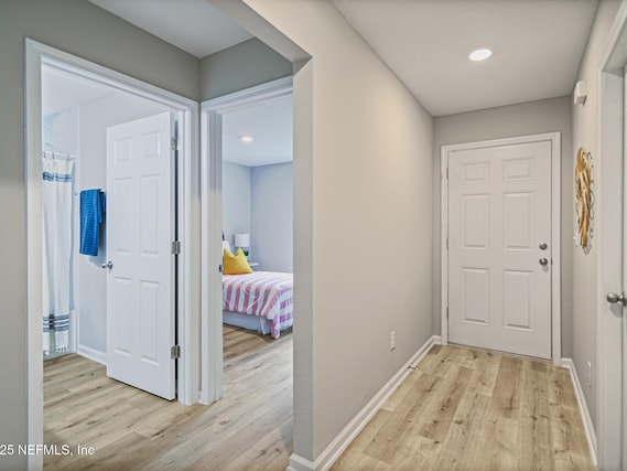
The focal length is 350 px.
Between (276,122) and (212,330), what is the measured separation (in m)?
2.69

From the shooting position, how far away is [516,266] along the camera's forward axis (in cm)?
323

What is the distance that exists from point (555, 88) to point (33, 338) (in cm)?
386

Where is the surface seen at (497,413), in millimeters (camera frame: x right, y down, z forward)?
(1200, 1154, 2224)

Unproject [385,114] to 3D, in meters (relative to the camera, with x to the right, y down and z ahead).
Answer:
(0.51, -0.86, 2.45)

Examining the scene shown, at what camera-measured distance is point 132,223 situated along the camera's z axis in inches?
105

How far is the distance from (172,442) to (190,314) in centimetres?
75

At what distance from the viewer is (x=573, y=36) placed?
2038 mm

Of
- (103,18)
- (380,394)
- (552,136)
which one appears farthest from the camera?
(552,136)

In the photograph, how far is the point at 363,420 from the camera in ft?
6.94

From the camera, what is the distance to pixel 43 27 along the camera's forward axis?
1691 mm

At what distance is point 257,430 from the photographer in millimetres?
2098

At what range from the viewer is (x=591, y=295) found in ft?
6.24

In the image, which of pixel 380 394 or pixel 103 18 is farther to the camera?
pixel 380 394

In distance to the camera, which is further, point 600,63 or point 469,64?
point 469,64

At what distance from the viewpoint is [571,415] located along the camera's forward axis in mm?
2174

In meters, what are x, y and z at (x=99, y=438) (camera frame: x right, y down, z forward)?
(-1.22, 1.16, 2.05)

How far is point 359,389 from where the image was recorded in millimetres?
2124

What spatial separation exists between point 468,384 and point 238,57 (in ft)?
9.47

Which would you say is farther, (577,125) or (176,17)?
(577,125)

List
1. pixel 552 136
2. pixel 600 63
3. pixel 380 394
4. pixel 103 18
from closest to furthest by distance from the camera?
pixel 600 63
pixel 103 18
pixel 380 394
pixel 552 136

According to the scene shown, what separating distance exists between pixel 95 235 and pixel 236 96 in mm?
1858

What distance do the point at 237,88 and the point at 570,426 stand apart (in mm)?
2949
